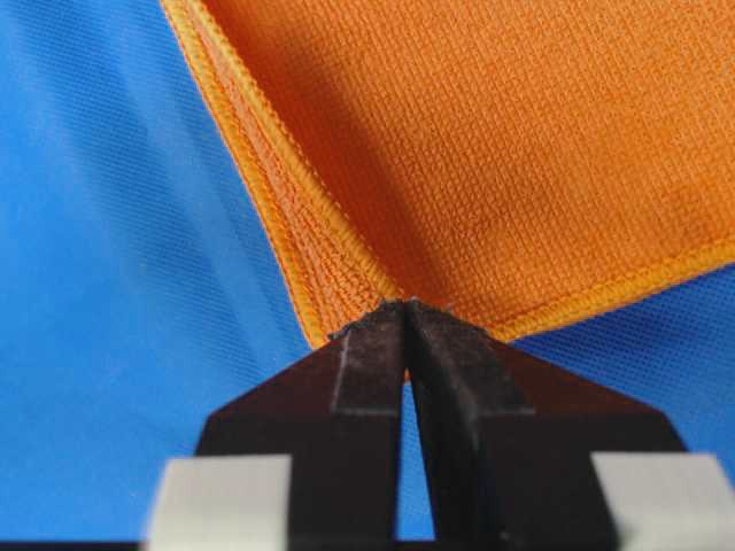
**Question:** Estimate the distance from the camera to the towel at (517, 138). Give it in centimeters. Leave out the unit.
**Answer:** 17.9

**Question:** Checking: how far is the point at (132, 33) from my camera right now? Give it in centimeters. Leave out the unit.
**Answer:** 19.3

